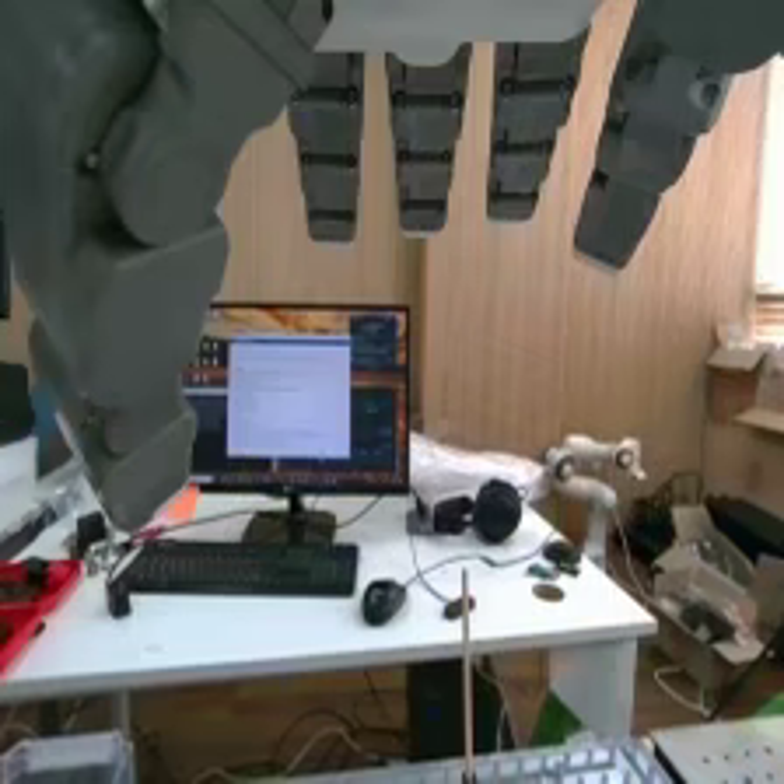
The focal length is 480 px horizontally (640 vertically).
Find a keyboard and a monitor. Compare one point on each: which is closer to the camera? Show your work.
Keyboard: pixel (166, 565), depth: about 91.0 cm
Monitor: pixel (292, 400), depth: about 106.9 cm
Depths: 91.0 < 106.9
Closer to the camera: keyboard
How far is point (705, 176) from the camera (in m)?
2.83
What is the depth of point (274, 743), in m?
1.67
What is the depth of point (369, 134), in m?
2.40
